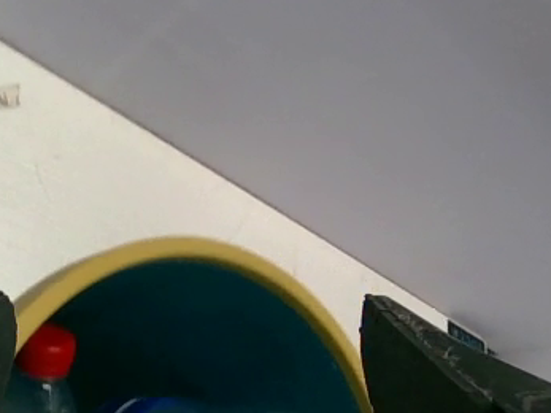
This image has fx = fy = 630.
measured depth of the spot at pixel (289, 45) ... 21.4in
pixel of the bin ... (348, 369)
